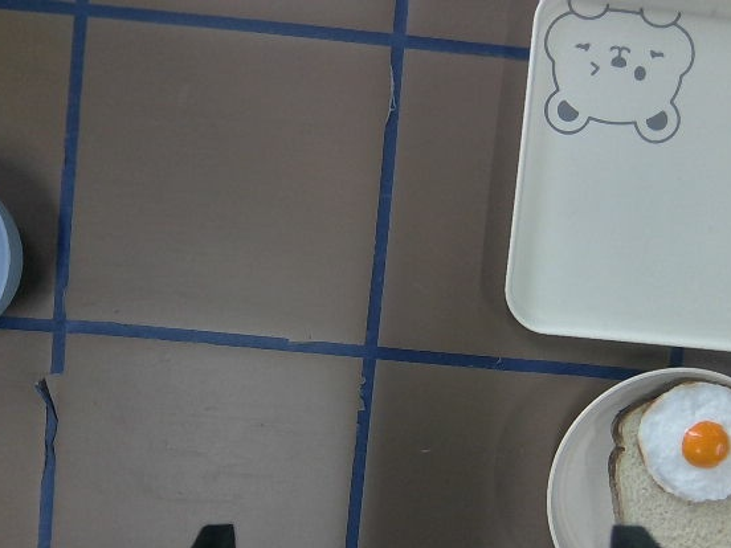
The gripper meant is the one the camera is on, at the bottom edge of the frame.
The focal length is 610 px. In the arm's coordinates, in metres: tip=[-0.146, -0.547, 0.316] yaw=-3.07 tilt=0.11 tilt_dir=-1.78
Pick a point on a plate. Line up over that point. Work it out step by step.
Plate: pixel (580, 510)
Spot straight below the gripper: (377, 389)
Gap right in the image ≈ 0.158 m
Gap up in the image ≈ -0.098 m
Image right, in the arm's axes = (cos(yaw), sin(yaw)) = (cos(-3.07), sin(-3.07)) = (-0.997, -0.072)
Image up, in the arm's axes = (-sin(yaw), cos(yaw)) = (0.072, -0.997)
Move = gap right × image right + gap up × image up = 0.158 × (-0.997, -0.072) + (-0.098) × (0.072, -0.997) = (-0.165, 0.086) m
New position = tip + move = (-0.146, -0.547) + (-0.165, 0.086) = (-0.311, -0.461) m
Distance to move = √((-0.165)² + 0.086²) = 0.186 m
Lined up already (within 0.02 m)? 0.186 ≥ 0.02, so no
